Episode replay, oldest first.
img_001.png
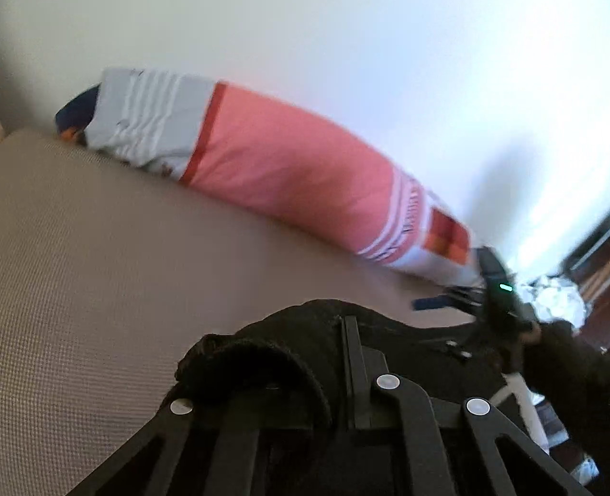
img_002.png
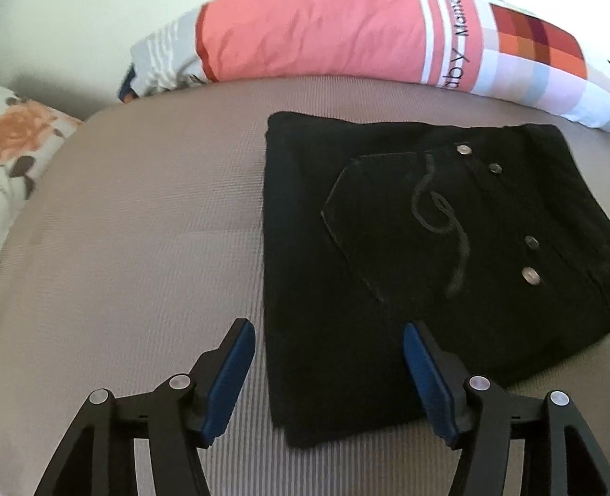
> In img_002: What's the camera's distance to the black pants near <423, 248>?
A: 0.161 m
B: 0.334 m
A
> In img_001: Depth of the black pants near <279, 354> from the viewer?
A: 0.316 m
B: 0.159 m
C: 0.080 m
C
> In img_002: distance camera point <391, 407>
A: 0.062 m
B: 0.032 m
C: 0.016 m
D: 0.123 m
D
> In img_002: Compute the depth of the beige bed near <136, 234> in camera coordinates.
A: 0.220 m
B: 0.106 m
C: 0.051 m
A
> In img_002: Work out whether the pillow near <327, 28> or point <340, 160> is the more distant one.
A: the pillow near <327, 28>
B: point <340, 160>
A
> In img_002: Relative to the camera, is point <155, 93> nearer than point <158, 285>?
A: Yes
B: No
B
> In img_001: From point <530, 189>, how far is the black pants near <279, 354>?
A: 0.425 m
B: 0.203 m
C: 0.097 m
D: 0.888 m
D
